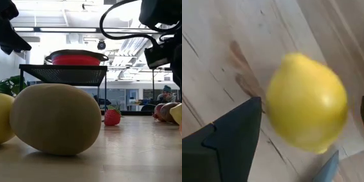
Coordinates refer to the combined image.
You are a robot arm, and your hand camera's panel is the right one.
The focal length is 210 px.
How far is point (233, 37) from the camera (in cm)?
13.0
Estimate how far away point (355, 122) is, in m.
0.142
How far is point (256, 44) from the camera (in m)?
0.131
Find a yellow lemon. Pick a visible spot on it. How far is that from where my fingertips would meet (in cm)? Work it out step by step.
Where the fingertips would meet: pixel (315, 103), depth ≈ 10.9 cm
Yellow lemon: pixel (307, 109), depth ≈ 9.9 cm
Ahead = object depth - fingertip depth = 9.9 - 10.9 = -1.0 cm
Right of the fingertips ≈ -0.5 cm
Down from the fingertips ≈ 0.1 cm
Distance = √(ahead² + right² + down²) = √((-1.0)² + (-0.5)² + 0.1²) = 1.1 cm
